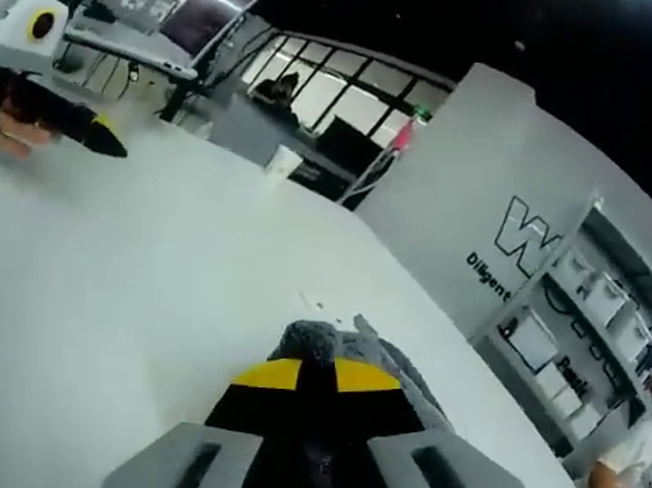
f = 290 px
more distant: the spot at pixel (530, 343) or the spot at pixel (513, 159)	The spot at pixel (513, 159)
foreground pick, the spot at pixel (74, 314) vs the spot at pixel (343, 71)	The spot at pixel (74, 314)
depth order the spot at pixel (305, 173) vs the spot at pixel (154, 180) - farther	The spot at pixel (305, 173)
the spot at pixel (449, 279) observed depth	2.44 meters
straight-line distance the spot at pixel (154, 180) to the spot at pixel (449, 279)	2.54 meters
